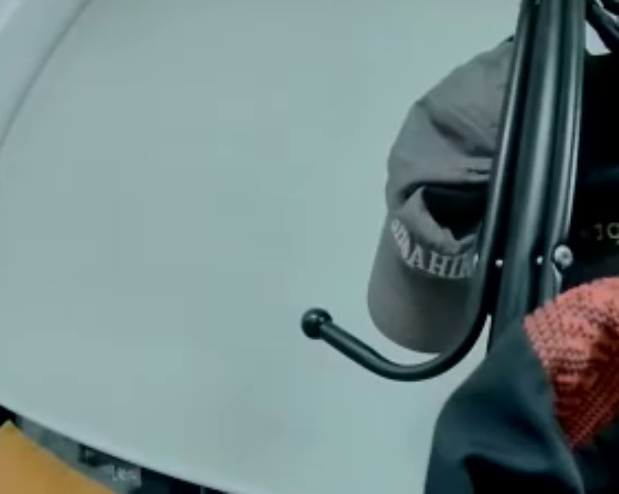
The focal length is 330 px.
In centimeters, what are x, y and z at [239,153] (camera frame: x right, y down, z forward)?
(-13.9, -18.2, 72.2)

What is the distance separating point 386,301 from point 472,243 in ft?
0.356

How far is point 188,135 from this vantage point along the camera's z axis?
78.2 cm

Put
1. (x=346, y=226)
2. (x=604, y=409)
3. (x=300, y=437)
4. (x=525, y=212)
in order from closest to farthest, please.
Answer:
1. (x=604, y=409)
2. (x=525, y=212)
3. (x=300, y=437)
4. (x=346, y=226)

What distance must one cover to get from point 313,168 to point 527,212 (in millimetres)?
528

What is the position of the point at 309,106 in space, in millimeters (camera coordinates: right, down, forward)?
(-12, -277, 717)

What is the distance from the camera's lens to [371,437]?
1.549 feet

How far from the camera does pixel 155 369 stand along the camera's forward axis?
627mm

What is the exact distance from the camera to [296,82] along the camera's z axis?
75.2 centimetres

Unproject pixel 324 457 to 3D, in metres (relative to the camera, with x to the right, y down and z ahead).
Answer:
(0.002, 0.331, 0.483)

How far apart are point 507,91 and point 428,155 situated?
0.227 feet

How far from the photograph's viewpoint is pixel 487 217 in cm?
17.9

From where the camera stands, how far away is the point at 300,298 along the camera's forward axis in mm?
581

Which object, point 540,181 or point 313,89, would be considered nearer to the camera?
point 540,181

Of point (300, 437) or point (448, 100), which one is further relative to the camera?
point (300, 437)

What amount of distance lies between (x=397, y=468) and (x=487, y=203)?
45.9 cm

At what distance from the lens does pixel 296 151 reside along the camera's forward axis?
686 millimetres

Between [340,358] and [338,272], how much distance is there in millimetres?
143

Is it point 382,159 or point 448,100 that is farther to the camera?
point 382,159

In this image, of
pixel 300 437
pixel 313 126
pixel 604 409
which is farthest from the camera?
pixel 313 126

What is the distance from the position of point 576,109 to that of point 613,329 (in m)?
0.157

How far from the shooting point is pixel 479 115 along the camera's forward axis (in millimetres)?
223

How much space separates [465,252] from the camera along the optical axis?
0.203m
